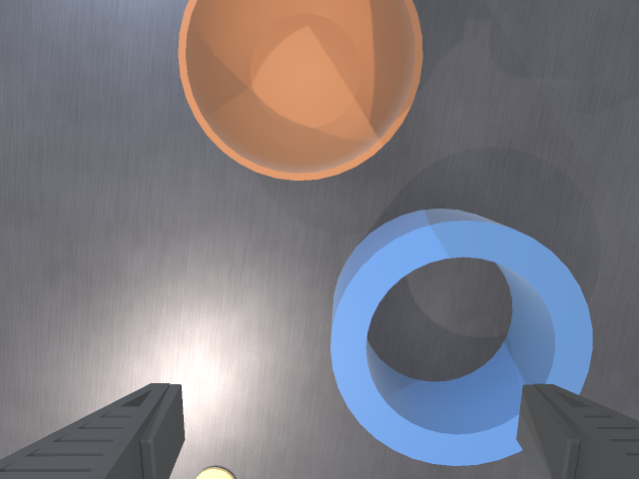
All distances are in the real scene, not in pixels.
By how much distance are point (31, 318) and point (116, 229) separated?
69 mm

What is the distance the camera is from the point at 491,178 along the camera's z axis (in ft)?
0.743

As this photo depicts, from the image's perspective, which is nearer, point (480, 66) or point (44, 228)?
point (480, 66)

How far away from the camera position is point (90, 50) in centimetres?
22.5

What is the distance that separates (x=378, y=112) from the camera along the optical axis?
0.682ft

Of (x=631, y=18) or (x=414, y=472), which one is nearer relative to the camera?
(x=631, y=18)

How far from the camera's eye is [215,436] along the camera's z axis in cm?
25.6

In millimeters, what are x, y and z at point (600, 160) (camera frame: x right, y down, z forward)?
(133, -38, 223)

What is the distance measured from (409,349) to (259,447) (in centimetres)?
9.8

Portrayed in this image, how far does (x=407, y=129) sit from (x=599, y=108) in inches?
3.50

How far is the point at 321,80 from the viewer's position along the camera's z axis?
21.9 centimetres

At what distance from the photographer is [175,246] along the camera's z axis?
23.9cm

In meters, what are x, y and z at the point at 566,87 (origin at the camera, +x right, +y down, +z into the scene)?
(0.115, -0.071, 0.218)

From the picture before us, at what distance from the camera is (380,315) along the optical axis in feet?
0.788

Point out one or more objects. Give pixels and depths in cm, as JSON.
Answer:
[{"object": "bowl", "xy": [300, 79], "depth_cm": 21.9}]

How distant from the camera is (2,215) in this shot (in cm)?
24.1

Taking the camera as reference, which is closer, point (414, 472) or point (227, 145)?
point (227, 145)

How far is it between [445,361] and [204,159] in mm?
160
